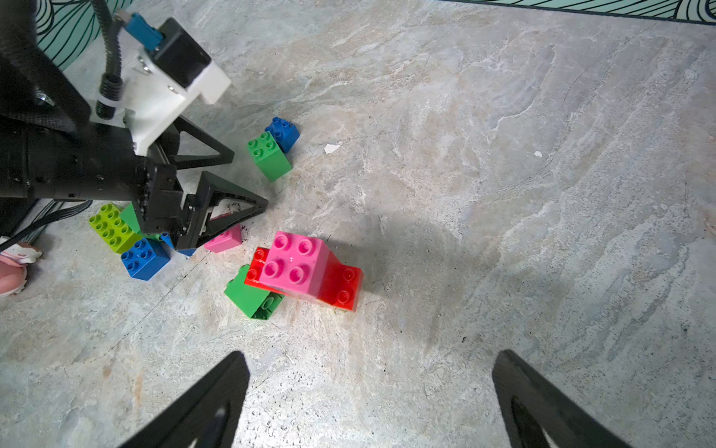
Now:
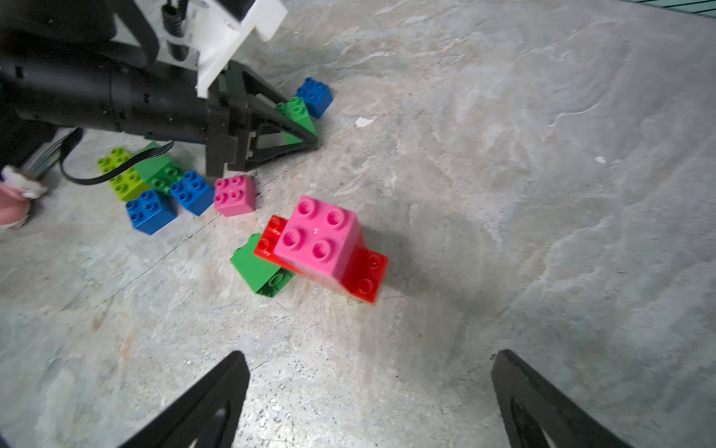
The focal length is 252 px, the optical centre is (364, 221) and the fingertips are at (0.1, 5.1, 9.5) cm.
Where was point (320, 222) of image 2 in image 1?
[293, 251]
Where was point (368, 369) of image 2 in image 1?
[359, 368]
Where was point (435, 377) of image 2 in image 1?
[417, 365]
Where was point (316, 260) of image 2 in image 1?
[294, 283]
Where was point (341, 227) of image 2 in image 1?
[311, 253]
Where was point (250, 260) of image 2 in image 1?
[242, 290]
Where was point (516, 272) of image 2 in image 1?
[477, 263]
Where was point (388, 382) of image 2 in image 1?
[377, 376]
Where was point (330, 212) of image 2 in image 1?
[301, 242]
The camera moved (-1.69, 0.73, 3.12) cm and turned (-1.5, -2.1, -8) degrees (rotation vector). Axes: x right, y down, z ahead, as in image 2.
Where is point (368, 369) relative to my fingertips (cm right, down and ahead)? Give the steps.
Match in image 1: (359, 368)
Lens distortion: small
Corrected for the turn = (359, 368) rotated by (1.5, 2.1, 8) degrees = (349, 358)
Disparity in x = 349 - 368 = -19 px
Pixels from centre = 349 - 364 = -15 px
Depth = (focal length * move right - pixels from centre * move ahead) / disparity = (252 * (-1.69) - (-15) * 3.12) / (-19) = (-425.88 - (-46.8)) / (-19) = -379.08 / (-19) = 20.0 cm
Right of the camera: about 0.3 cm
Down from the camera: about 11.0 cm
Offset = (right, down, depth) - fingertips = (0.3, 11.0, 20.0) - (0.1, 5.1, 9.5) = (0.2, 5.9, 10.5) cm
Between the fingers? no
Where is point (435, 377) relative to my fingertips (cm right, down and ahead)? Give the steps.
Match in image 1: (417, 365)
Lens distortion: small
Corrected for the turn = (417, 365) rotated by (1.5, 2.1, 8) degrees = (406, 364)
Disparity in x = 406 - 435 = -29 px
Pixels from centre = 406 - 364 = 42 px
Depth = (focal length * move right - pixels from centre * move ahead) / disparity = (252 * (-1.69) - 42 * 3.12) / (-29) = (-425.88 - 131.04) / (-29) = -556.92 / (-29) = 19.2 cm
Right of the camera: about 5.4 cm
Down from the camera: about 11.1 cm
Offset = (right, down, depth) - fingertips = (5.4, 11.1, 19.2) - (0.1, 5.1, 9.5) = (5.3, 6.0, 9.7) cm
Between the fingers? no
